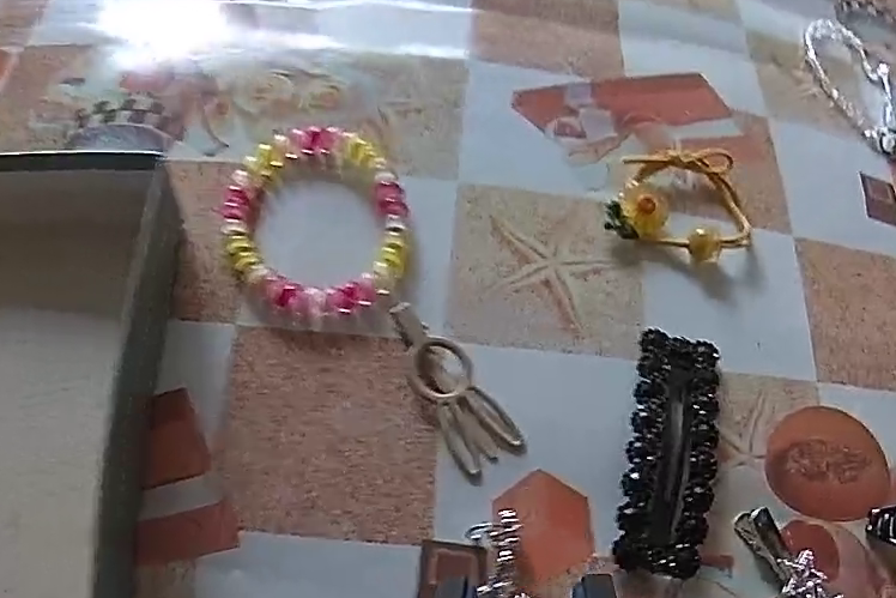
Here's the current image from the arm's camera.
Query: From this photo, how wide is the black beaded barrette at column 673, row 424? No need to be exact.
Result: 1 inch
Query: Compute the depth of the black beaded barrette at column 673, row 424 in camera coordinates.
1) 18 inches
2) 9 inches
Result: 2
